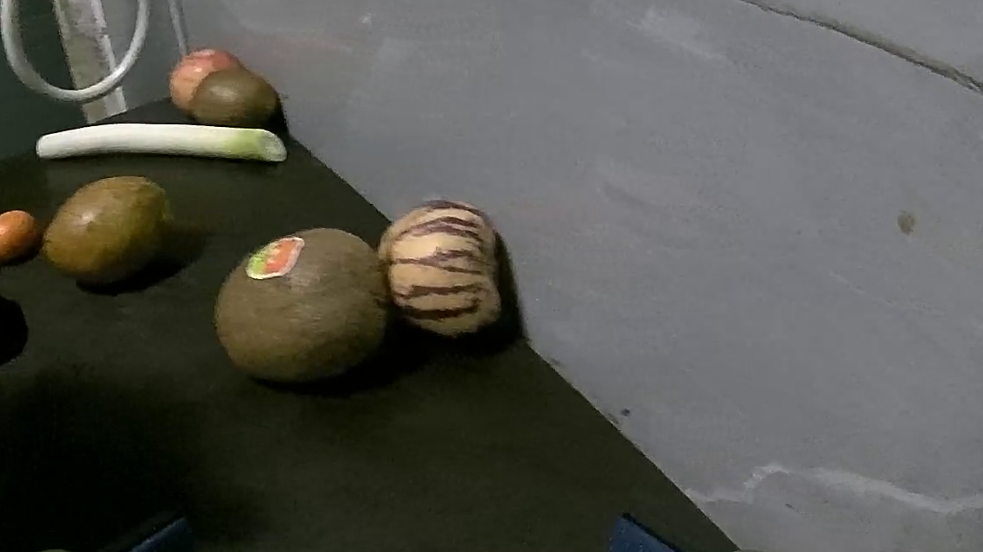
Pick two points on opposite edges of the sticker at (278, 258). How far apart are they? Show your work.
Physical size ≈ 2.2 cm
Opposite edges: (247, 274), (303, 246)
Apparent size = √((303 − 247)² + (274 − 246)²) = 63 px
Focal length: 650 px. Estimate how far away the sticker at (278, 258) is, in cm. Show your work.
Distance = focal length × physical size / apparent size = 650 × 2.2 / 63 = 22.7 cm
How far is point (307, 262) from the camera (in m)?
0.216
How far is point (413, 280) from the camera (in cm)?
22.9
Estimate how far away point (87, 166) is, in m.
0.452
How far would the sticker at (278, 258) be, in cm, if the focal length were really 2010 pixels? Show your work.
Distance = focal length × physical size / apparent size = 2010 × 2.2 / 63 = 70.2 cm
